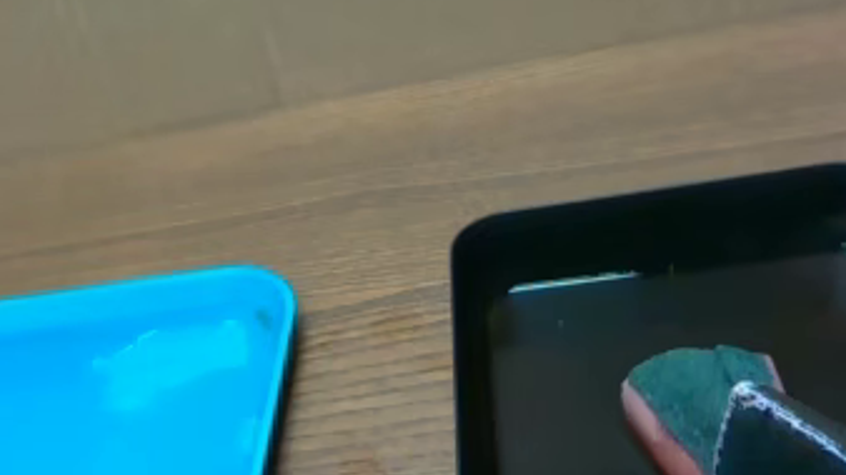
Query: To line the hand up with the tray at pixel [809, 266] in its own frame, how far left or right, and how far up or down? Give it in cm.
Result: 20.6 cm right, 12.7 cm down
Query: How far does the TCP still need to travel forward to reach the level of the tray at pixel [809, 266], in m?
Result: approx. 0.219 m
